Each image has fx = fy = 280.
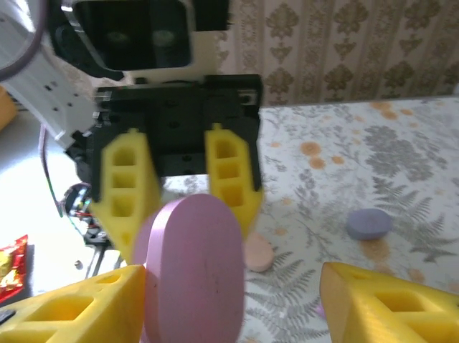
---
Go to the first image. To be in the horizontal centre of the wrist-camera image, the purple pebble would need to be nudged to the left.
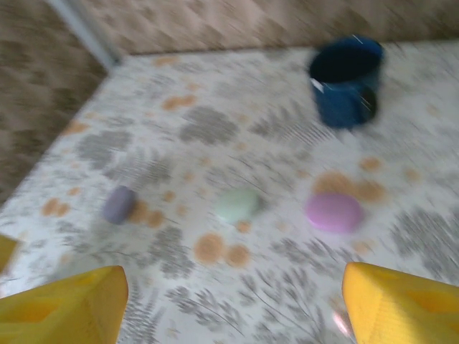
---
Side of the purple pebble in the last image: left.
